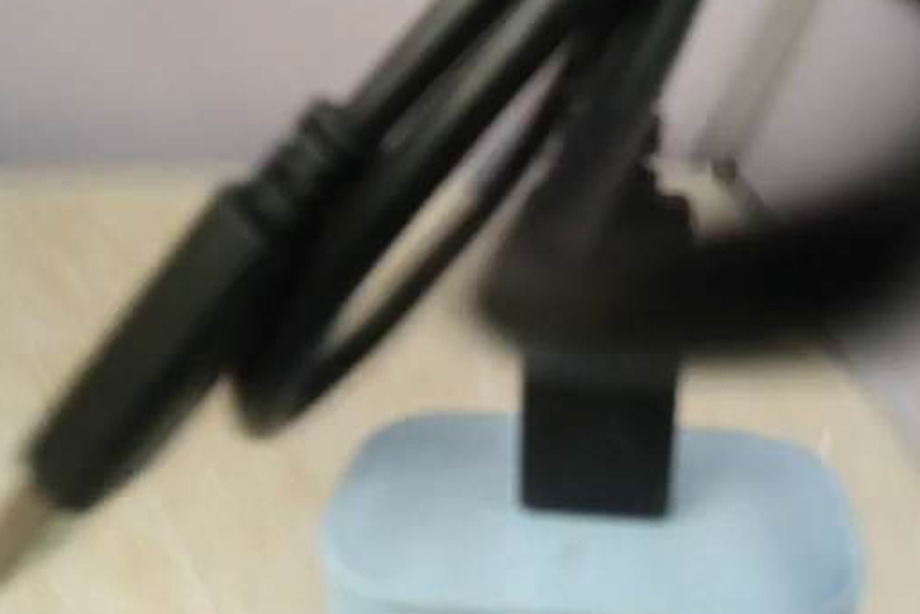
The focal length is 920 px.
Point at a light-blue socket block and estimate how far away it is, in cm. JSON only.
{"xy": [449, 578], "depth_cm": 6.2}
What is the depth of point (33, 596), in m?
0.389
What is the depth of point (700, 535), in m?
0.067
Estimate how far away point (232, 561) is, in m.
0.440
